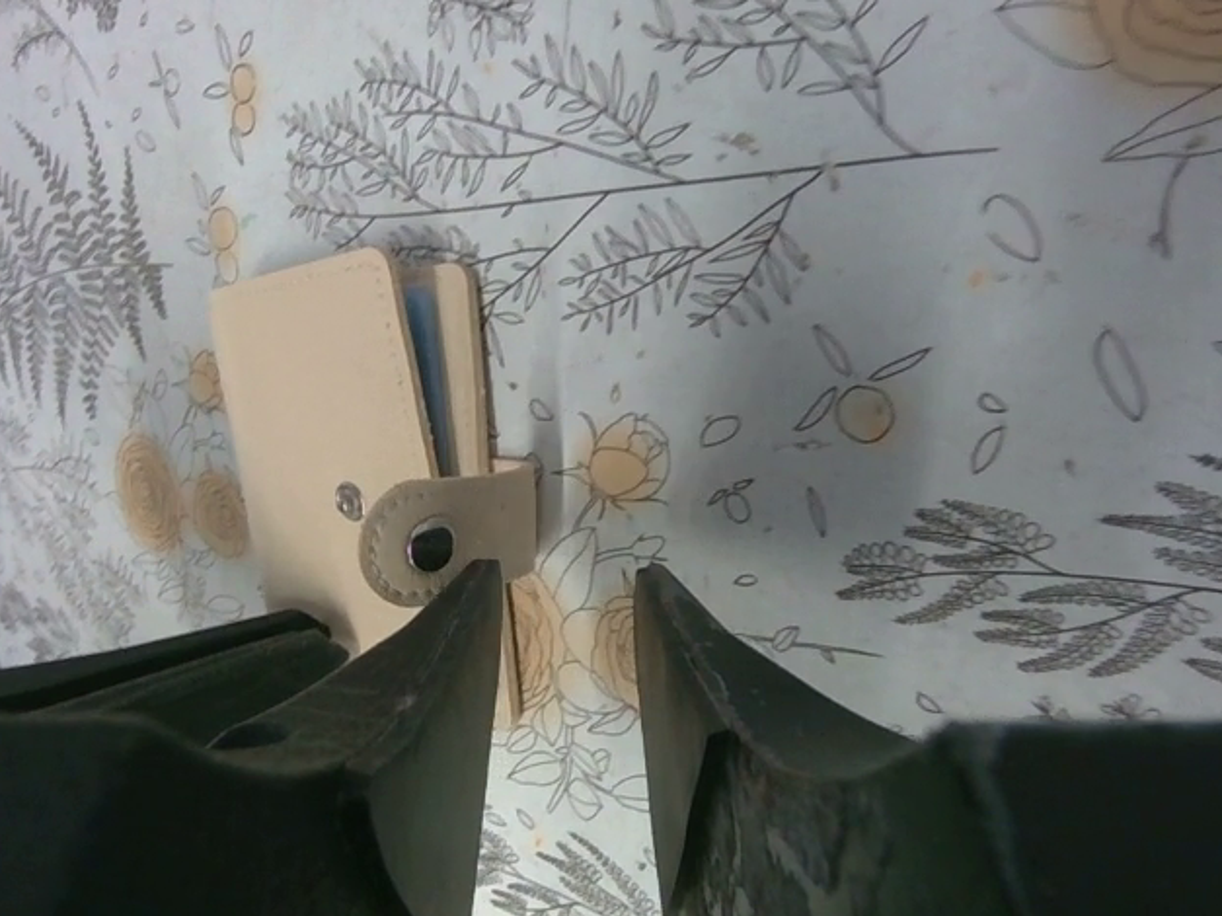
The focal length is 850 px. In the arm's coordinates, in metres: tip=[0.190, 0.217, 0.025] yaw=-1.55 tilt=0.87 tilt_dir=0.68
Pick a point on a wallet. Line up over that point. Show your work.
Wallet: pixel (388, 320)
Spot straight below the gripper: (631, 550)
Error right in the picture: about -0.048 m
Error up in the picture: about 0.045 m
Picture right, in the arm's axes = (cos(yaw), sin(yaw)) = (cos(-1.55), sin(-1.55)) = (0.021, -1.000)
Picture up, in the arm's axes = (-sin(yaw), cos(yaw)) = (1.000, 0.021)
Move = error right * picture right + error up * picture up = -0.048 * (0.021, -1.000) + 0.045 * (1.000, 0.021) = (0.044, 0.049) m
Goal = tip + move = (0.190, 0.217) + (0.044, 0.049) = (0.234, 0.266) m
Length of the move = sqrt(0.044^2 + 0.049^2) = 0.066 m
Lined up to begin with (within 0.02 m)? 0.066 >= 0.02, so no
